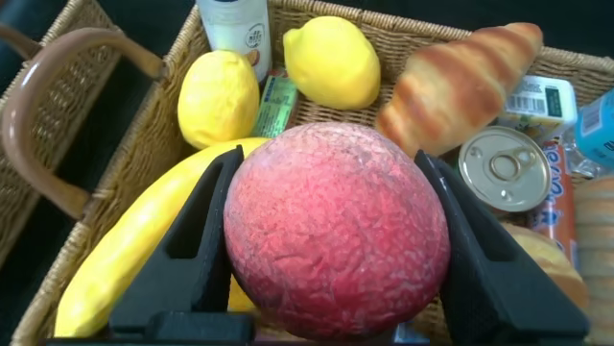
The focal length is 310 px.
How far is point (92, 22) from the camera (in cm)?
28.7
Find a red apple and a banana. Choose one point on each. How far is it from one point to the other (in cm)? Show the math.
Red apple: pixel (335, 221), depth ≈ 7.8 cm
Banana: pixel (134, 244), depth ≈ 18.3 cm
Difference across the image ≈ 11.2 cm
Depth difference = 18.3 − 7.8 = 10.5 cm
Distance = √(difference across the image² + depth difference²) = √(11.2² + 10.5²) = 15.4 cm
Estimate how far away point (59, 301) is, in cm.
17.5
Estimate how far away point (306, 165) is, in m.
0.09
